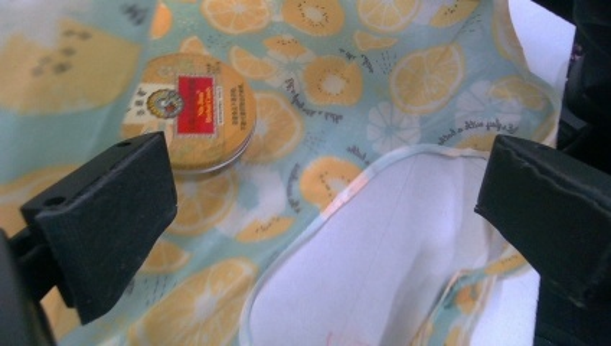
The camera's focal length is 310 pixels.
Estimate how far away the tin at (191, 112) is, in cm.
16.3
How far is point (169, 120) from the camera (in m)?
0.159
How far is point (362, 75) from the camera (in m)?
0.223
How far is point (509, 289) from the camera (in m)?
0.197
